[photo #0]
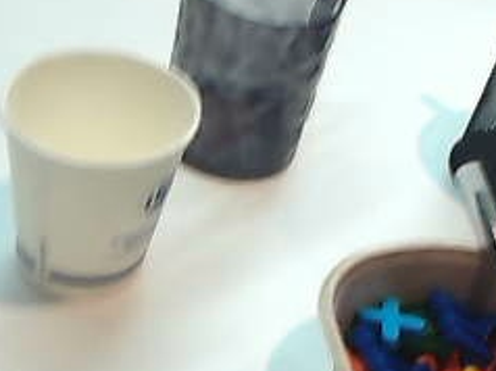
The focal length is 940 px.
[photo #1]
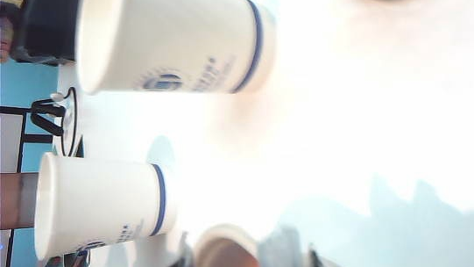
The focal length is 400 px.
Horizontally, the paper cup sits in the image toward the left.
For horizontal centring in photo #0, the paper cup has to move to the right.
